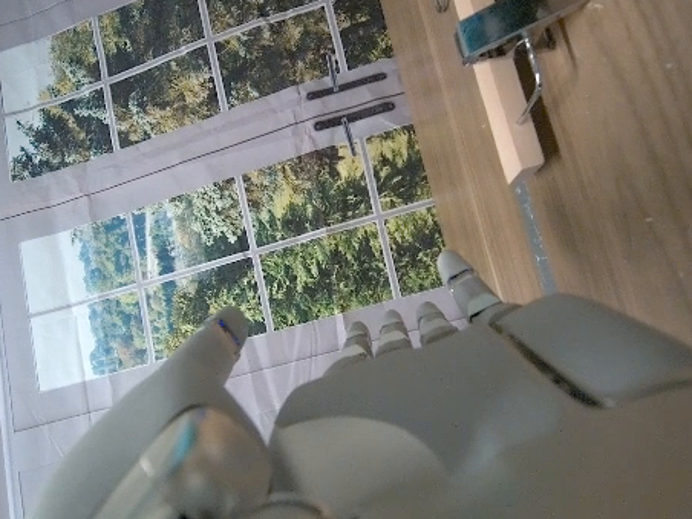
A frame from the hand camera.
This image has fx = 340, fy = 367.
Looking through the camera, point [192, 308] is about 52.4 centimetres away.
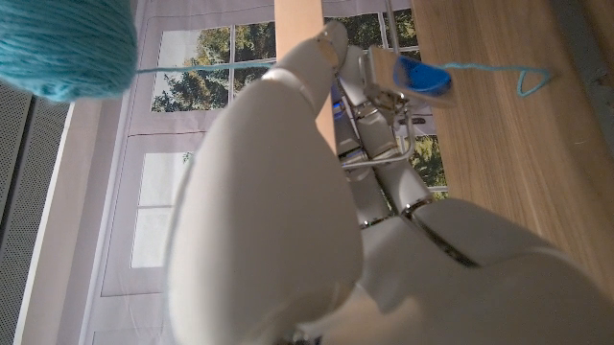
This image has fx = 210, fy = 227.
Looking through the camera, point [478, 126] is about 36.5 centimetres away.
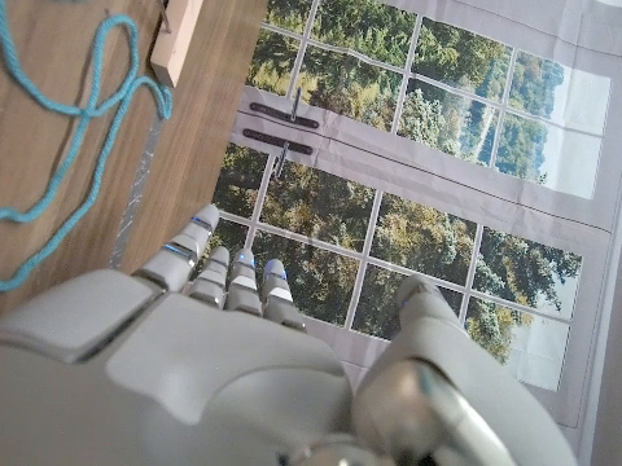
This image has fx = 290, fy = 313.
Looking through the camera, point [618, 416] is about 56.8 centimetres away.
